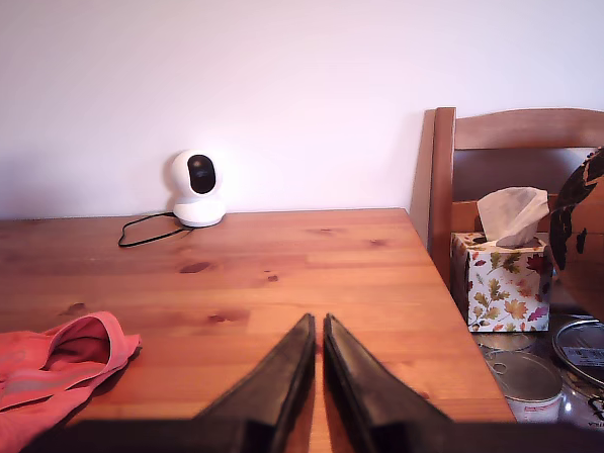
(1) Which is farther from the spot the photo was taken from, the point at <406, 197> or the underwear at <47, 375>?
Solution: The point at <406, 197>
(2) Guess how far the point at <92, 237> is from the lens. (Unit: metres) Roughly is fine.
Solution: 0.72 metres
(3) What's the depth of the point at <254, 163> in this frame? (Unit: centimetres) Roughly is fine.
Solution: 77 centimetres
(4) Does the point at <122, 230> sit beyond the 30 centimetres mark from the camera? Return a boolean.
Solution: True
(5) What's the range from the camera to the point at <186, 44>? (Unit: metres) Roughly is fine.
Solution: 0.70 metres
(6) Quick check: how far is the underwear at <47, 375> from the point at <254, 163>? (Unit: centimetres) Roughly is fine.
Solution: 46 centimetres
